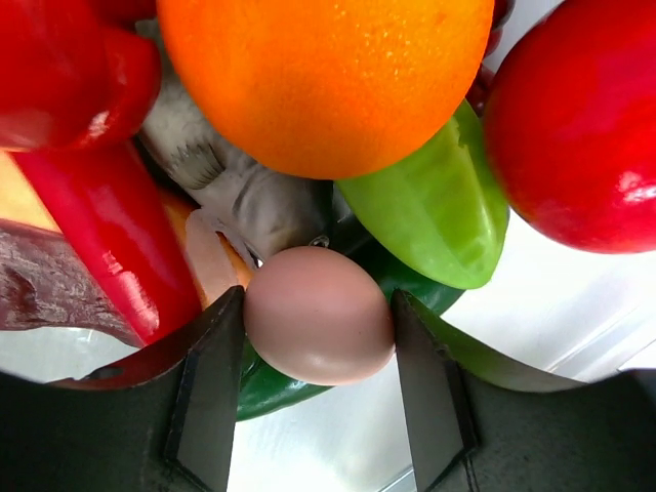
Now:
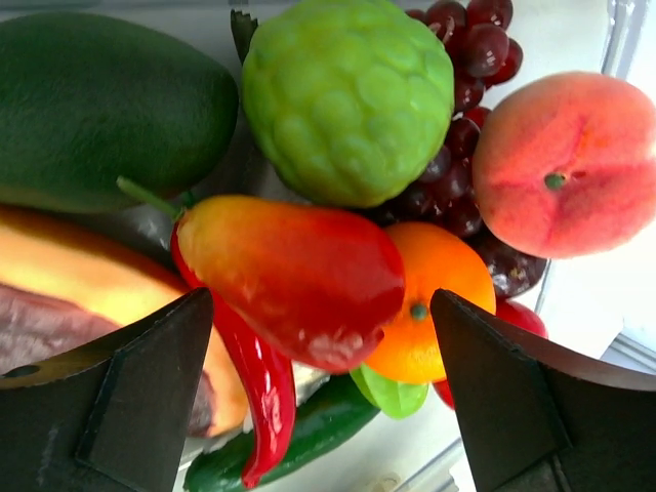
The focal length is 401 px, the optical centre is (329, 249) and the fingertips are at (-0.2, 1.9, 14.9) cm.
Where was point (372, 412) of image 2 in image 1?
[437, 290]
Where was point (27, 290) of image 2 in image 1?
out of view
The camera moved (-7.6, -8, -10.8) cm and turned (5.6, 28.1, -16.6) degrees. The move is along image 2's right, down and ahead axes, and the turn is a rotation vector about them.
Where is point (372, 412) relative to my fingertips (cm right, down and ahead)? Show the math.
In image 1: (437, 290)
Lens distortion: small
Without the rotation = (437, 290) rotated by (-5.6, -28.1, 16.6) degrees = (216, 331)
Parallax in x = 216 - 372 = -156 px
Pixels from centre = 216 - 329 = -113 px
Depth = (focal length * move right - pixels from centre * move ahead) / parallax = (401 * (-7.6) - (-113) * (-10.8)) / (-156) = (-3047.6 - 1220.4) / (-156) = -4268 / (-156) = 27.4 cm
Right of the camera = (x - centre x) * depth / focal length = (372 - 329) * 27.4 / 401 = 2.9 cm
Down from the camera = (y - centre y) * depth / focal length = (412 - 249) * 27.4 / 401 = 11.1 cm
Offset = (right, down, depth) - fingertips = (2.9, 11.1, 27.4) - (-0.2, 1.9, 14.9) = (3.1, 9.2, 12.5) cm
Would the fingertips close on that exact spot? no
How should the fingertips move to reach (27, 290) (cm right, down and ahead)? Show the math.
In image 1: out of view, so can't triangulate
Estimated depth: about 13.8 cm
Right of the camera: about -10.6 cm
Down from the camera: about 1.4 cm
Offset = (right, down, depth) - fingertips = (-10.6, 1.4, 13.8) - (-0.2, 1.9, 14.9) = (-10.4, -0.5, -1.1) cm
Would the fingertips close on that exact spot? no
